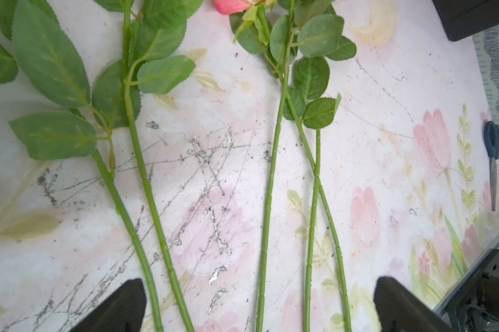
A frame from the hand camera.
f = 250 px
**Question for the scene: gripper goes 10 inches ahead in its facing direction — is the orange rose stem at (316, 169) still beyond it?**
No.

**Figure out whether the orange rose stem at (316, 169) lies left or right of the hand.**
Right.

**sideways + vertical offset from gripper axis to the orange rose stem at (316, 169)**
Right 2.4 inches, down 1.9 inches.

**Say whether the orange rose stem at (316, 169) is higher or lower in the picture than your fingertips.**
Higher.

